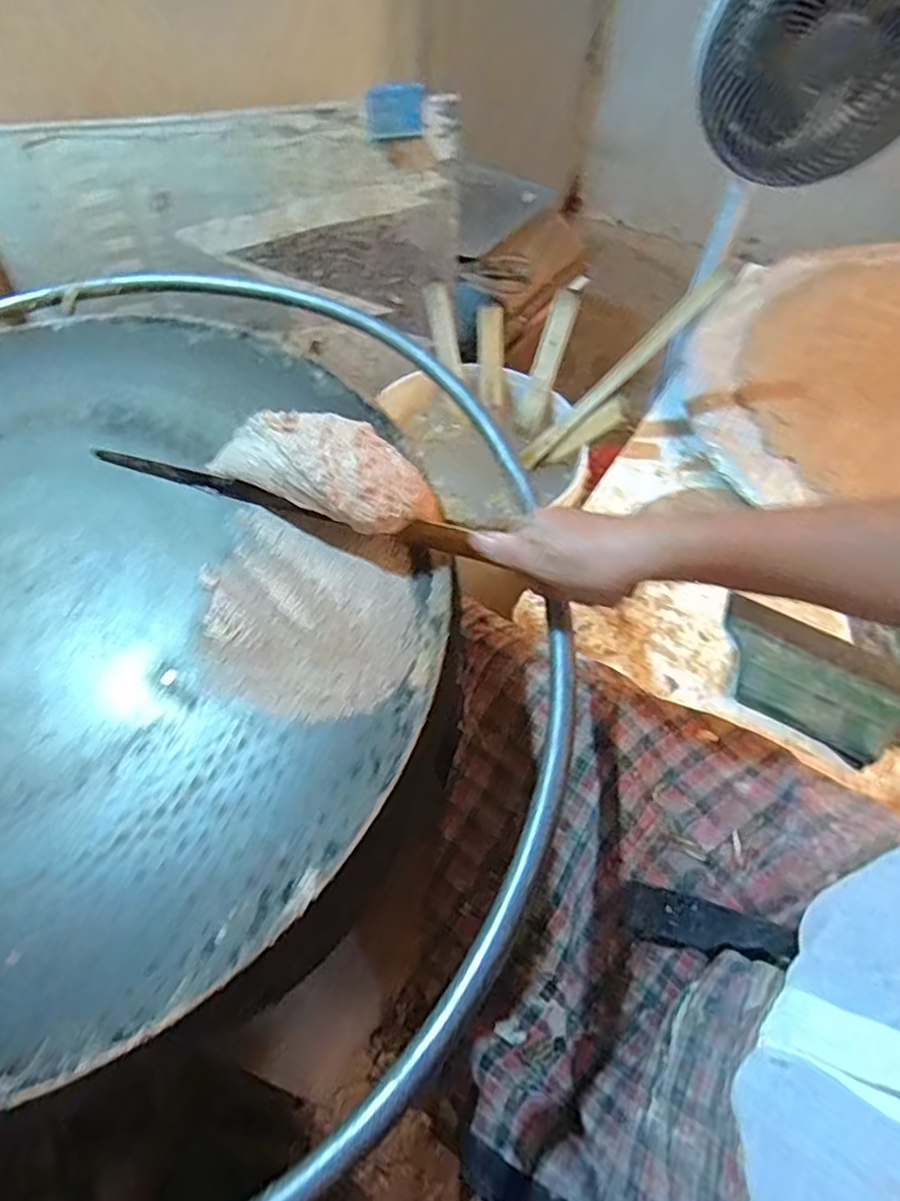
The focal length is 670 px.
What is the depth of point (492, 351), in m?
0.895
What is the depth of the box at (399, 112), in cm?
82.0
